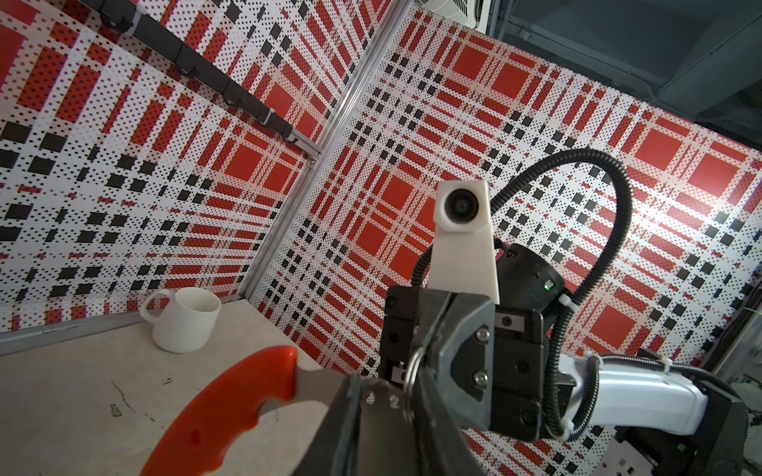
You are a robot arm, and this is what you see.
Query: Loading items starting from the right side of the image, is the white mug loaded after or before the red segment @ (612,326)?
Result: After
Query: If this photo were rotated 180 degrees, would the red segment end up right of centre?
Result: No
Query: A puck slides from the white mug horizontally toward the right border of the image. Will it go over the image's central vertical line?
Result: Yes
